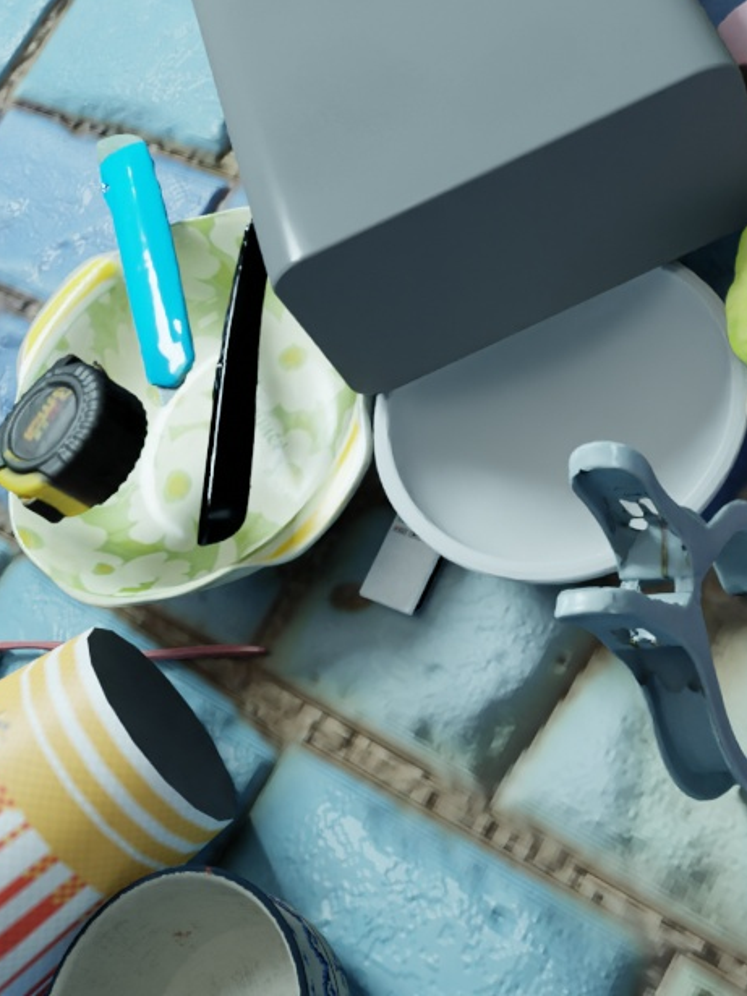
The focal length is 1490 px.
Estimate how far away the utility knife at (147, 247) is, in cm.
67.0
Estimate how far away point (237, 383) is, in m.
0.60
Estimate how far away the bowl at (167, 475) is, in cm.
66.3
